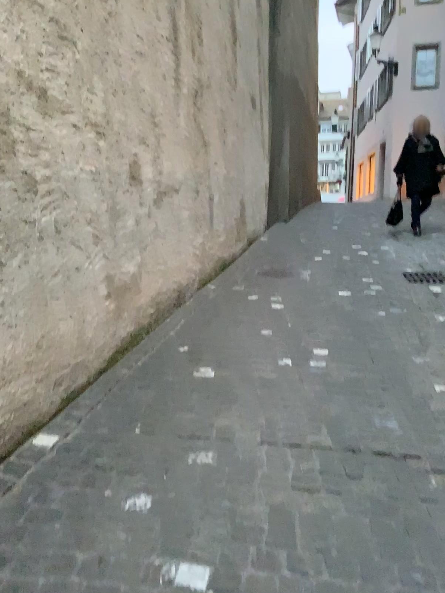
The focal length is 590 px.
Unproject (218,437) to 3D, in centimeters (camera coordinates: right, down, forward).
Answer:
(-2, 57, 240)

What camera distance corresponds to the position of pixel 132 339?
345 centimetres

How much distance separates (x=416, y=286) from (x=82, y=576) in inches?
155

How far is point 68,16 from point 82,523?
2.09 metres

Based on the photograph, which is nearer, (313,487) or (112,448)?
(313,487)

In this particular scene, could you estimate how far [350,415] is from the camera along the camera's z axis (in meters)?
2.62

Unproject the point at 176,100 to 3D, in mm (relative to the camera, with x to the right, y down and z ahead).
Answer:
(-323, -1393, 4198)

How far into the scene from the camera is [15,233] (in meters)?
2.22

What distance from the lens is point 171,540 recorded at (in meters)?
1.77

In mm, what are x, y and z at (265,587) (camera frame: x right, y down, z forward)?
(117, 780, 1596)

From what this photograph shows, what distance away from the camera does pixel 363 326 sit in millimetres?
3840

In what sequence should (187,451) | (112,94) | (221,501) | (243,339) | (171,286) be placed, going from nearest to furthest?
(221,501) < (187,451) < (112,94) < (243,339) < (171,286)

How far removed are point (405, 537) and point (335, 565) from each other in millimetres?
269

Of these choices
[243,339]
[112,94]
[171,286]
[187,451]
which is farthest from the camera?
[171,286]

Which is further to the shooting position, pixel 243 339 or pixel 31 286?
pixel 243 339

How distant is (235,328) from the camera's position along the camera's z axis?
146 inches

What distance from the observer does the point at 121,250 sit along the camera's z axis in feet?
10.6

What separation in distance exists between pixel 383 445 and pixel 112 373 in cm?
137

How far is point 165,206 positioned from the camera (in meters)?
4.01

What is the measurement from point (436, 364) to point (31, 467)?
2.16 metres

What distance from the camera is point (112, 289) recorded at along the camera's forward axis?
3142 mm

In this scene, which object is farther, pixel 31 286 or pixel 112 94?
pixel 112 94

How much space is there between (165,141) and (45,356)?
2.00 m
